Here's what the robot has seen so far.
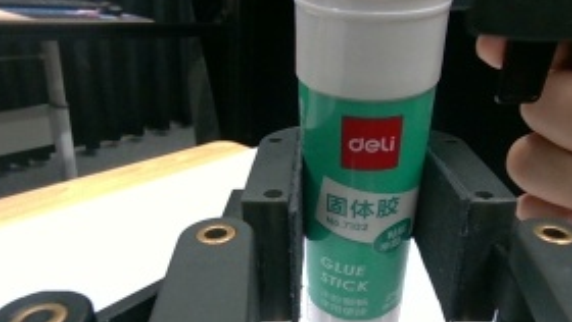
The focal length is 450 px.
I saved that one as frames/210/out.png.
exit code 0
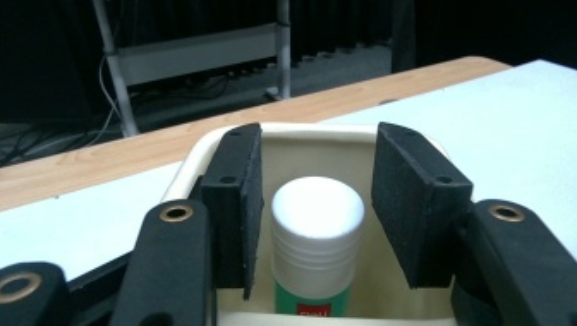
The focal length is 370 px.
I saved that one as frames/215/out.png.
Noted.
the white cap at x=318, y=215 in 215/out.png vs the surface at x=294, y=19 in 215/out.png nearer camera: the white cap at x=318, y=215 in 215/out.png
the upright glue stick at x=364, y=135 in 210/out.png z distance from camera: 3.4 inches
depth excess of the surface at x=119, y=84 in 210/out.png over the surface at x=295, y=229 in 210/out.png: 88.5 inches
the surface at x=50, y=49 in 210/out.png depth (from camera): 62.7 inches
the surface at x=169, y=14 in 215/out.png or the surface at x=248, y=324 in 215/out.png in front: the surface at x=248, y=324 in 215/out.png
